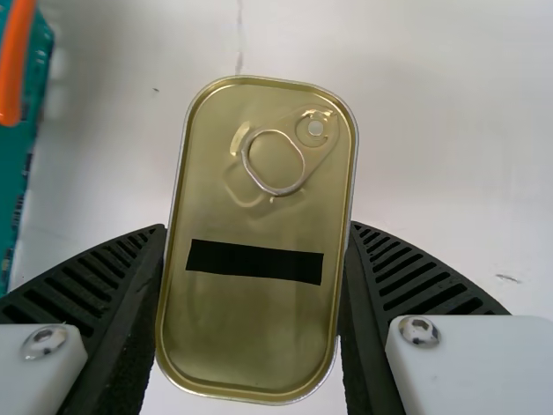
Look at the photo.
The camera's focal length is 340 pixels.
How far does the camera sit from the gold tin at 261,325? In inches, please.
4.3 in.
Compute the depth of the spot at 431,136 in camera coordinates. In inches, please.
10.7 in.
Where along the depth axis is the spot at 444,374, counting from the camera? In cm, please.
6.0 cm.
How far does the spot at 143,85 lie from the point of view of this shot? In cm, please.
23.9 cm.
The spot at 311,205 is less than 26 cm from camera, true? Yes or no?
Yes.
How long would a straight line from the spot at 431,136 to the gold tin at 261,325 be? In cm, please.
22.7 cm.
